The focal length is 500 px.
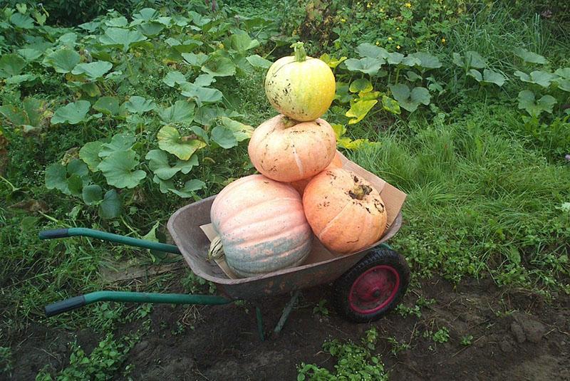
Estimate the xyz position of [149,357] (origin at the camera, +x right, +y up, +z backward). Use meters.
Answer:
(-0.70, -0.87, -2.60)

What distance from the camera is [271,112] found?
417 centimetres

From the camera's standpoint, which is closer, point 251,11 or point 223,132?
point 223,132

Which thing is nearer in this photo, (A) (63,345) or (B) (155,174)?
(A) (63,345)

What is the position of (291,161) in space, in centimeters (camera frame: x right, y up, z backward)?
(3, 13, -226)

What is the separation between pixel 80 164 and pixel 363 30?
2882 millimetres

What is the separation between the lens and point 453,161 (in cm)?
375

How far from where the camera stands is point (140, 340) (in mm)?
2682

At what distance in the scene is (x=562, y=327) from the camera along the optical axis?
2.71 metres

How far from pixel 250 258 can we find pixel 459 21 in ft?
11.7

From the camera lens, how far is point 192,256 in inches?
91.5

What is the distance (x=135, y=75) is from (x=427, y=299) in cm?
299

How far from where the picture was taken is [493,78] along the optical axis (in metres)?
4.24

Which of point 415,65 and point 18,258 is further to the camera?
point 415,65

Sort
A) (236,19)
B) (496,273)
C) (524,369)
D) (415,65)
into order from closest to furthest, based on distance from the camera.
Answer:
(524,369) → (496,273) → (415,65) → (236,19)

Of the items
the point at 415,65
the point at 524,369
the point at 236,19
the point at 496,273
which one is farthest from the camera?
the point at 236,19

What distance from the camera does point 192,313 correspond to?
9.20 ft

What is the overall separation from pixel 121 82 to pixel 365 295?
9.34 feet

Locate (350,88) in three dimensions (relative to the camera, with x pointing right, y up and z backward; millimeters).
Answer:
(565, 883, -4328)

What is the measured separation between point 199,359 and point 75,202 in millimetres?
1526

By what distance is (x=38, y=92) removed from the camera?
14.5 feet

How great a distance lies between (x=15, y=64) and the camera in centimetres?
425

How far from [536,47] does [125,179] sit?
392cm
